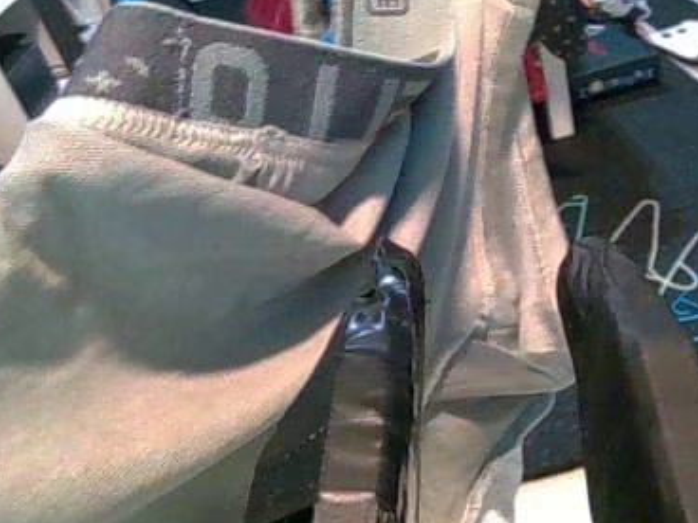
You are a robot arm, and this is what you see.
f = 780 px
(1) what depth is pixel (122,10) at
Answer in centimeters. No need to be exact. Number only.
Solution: 10
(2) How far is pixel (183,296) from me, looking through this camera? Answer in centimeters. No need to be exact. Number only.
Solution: 11
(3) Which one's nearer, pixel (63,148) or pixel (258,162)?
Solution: pixel (63,148)
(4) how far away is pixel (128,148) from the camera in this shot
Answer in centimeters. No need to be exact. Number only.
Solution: 9
